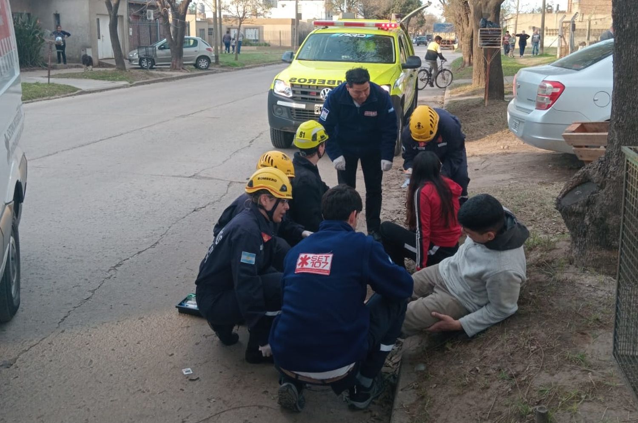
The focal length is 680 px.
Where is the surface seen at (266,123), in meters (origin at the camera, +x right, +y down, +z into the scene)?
(-1.14, -1.94, 14.91)

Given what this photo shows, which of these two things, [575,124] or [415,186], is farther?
[575,124]

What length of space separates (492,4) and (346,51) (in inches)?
303

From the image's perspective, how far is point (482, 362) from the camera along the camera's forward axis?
12.8 ft

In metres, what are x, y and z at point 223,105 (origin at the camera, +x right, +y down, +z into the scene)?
(-2.58, -2.84, 18.25)

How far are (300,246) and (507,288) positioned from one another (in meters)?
1.32

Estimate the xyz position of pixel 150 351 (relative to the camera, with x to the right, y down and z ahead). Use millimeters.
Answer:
(-1129, 941, 4559)

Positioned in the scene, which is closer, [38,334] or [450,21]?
[38,334]

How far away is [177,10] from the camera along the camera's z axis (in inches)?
1241

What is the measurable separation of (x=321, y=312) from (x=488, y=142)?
30.0 ft

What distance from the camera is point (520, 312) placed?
14.0ft

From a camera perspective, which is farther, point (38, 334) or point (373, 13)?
point (373, 13)

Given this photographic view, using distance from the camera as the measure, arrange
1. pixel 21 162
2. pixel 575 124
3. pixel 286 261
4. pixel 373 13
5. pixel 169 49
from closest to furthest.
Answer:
pixel 286 261
pixel 21 162
pixel 575 124
pixel 169 49
pixel 373 13

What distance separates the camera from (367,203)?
6941 mm

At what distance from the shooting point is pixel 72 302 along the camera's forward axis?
530 cm

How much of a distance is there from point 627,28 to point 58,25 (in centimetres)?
3354

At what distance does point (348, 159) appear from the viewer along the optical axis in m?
6.96

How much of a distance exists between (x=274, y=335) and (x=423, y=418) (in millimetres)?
921

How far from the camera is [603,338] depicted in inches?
150

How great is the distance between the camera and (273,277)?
435 centimetres

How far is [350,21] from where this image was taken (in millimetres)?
11758

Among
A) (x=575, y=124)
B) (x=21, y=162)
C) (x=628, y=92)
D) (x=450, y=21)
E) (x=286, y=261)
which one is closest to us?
(x=286, y=261)

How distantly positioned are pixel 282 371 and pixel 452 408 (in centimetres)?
95
